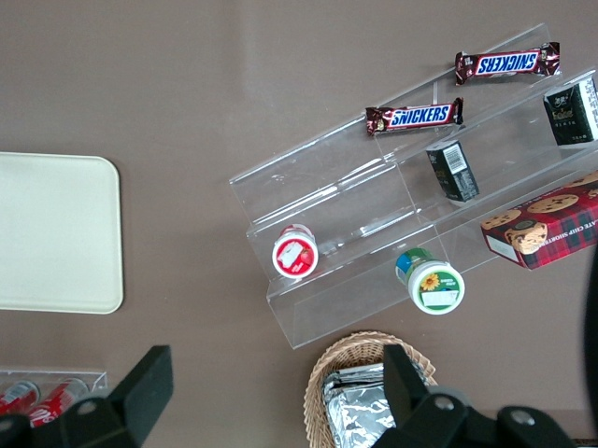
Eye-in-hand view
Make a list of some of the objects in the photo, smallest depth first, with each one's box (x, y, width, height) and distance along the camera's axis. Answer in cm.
- white jar with green label: [395, 248, 69, 67], 35.5 cm
- white jar with red label: [272, 224, 47, 55], 40.3 cm
- small black box: [426, 140, 53, 63], 44.2 cm
- Snickers candy bar: [365, 98, 98, 37], 50.1 cm
- silver foil package: [322, 363, 106, 85], 51.7 cm
- clear plastic display rack: [230, 69, 368, 279], 56.5 cm
- woven basket: [304, 331, 132, 117], 59.1 cm

